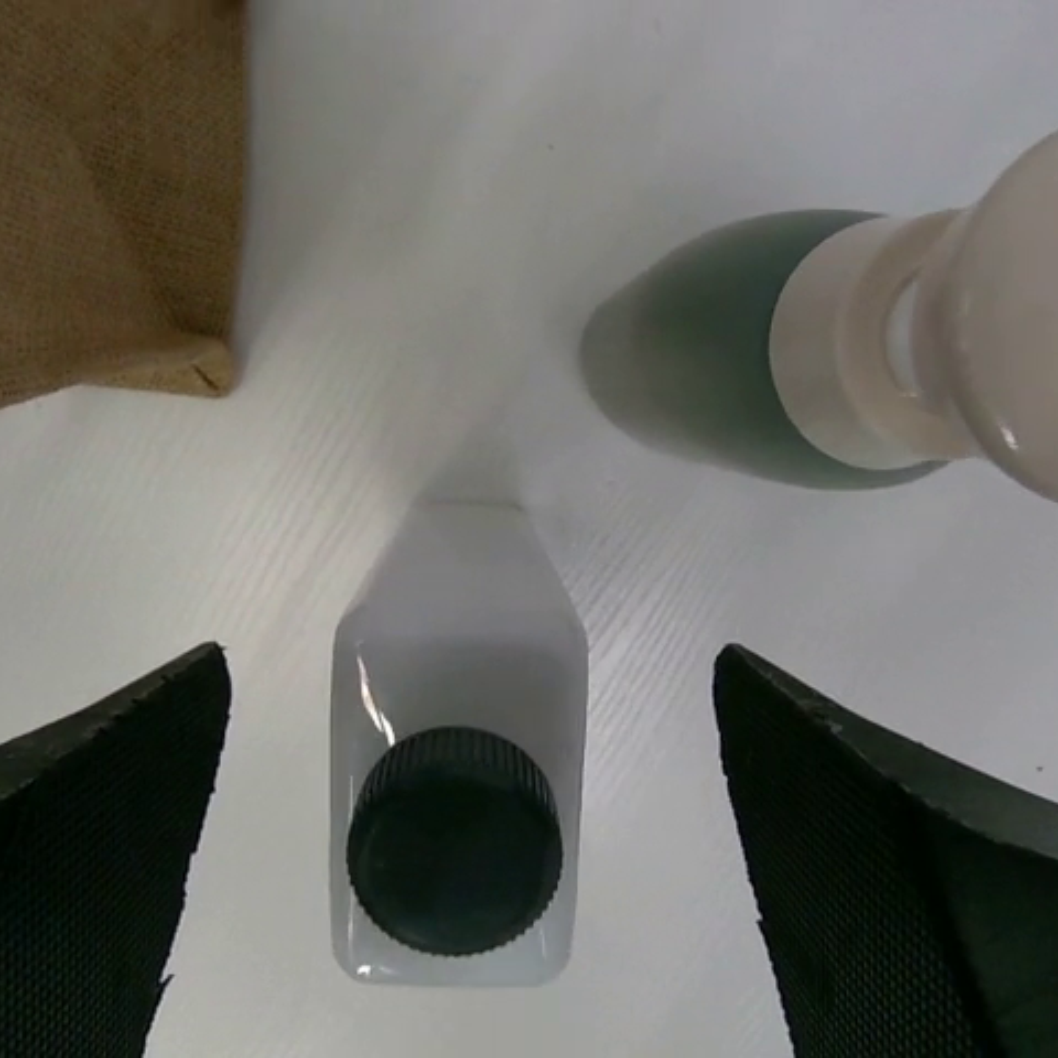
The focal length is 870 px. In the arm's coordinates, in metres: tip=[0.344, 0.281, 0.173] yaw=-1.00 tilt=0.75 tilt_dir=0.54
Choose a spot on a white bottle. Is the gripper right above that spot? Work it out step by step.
White bottle: pixel (457, 640)
Spot straight below the gripper: (467, 653)
Offset right in the image: about -0.001 m
Offset up in the image: about 0.002 m
Image right, in the arm's axes = (cos(yaw), sin(yaw)) = (cos(-1.00), sin(-1.00)) = (0.540, -0.841)
Image up, in the arm's axes = (-sin(yaw), cos(yaw)) = (0.841, 0.540)
Move = offset right * image right + offset up * image up = -0.001 * (0.540, -0.841) + 0.002 * (0.841, 0.540) = (0.001, 0.002) m
Target = tip + move = (0.344, 0.281) + (0.001, 0.002) = (0.345, 0.283) m
Length of the move = sqrt(0.001^2 + 0.002^2) = 0.002 m
Lined up (within 0.02 m)? 0.002 < 0.02, so yes
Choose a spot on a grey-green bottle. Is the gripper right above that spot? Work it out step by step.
Grey-green bottle: pixel (699, 362)
Spot straight below the gripper: (467, 653)
Offset right in the image: about 0.050 m
Offset up in the image: about 0.054 m
Image right, in the arm's axes = (cos(yaw), sin(yaw)) = (cos(-1.00), sin(-1.00)) = (0.540, -0.841)
Image up, in the arm's axes = (-sin(yaw), cos(yaw)) = (0.841, 0.540)
Move = offset right * image right + offset up * image up = 0.050 * (0.540, -0.841) + 0.054 * (0.841, 0.540) = (0.072, -0.013) m
Target = tip + move = (0.344, 0.281) + (0.072, -0.013) = (0.416, 0.268) m
Length of the move = sqrt(0.072^2 + (-0.013)^2) = 0.073 m
Lined up (within 0.02 m)? 0.073 >= 0.02, so no
